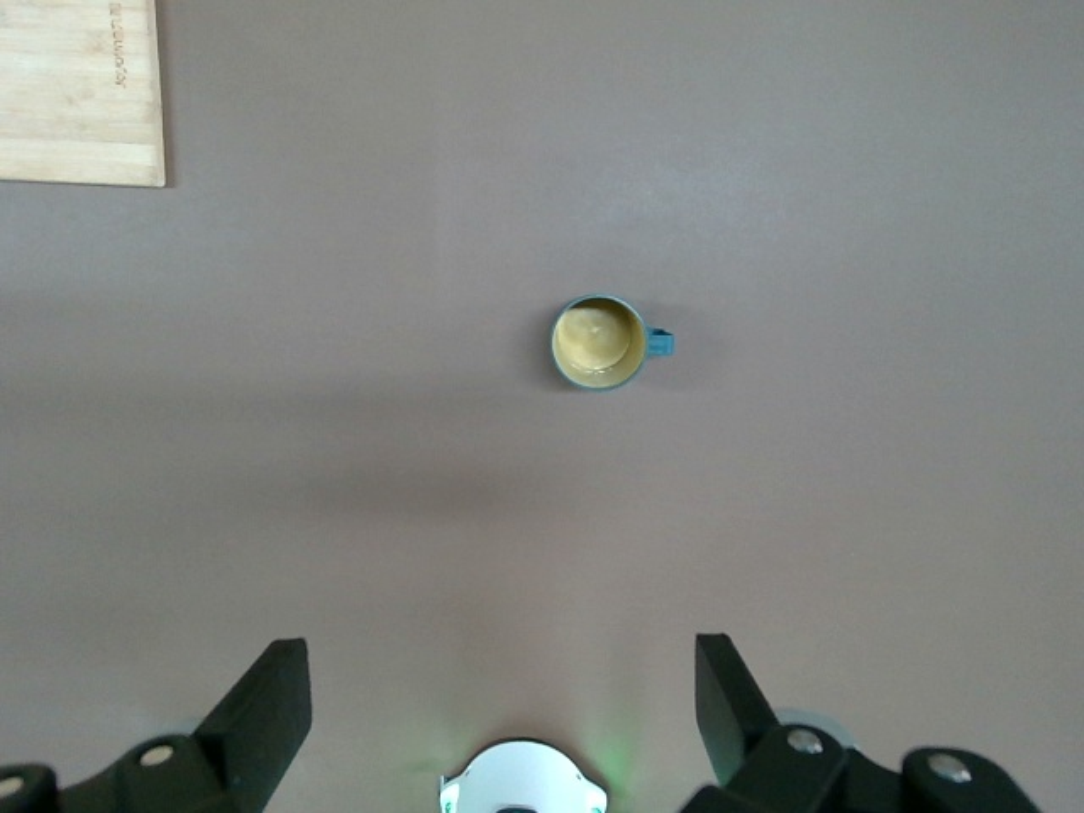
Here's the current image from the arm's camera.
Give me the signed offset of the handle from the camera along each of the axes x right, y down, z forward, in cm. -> (10.8, -6.2, 61.3)
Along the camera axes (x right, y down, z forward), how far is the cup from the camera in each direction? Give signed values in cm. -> (5.2, -6.4, 63.7)
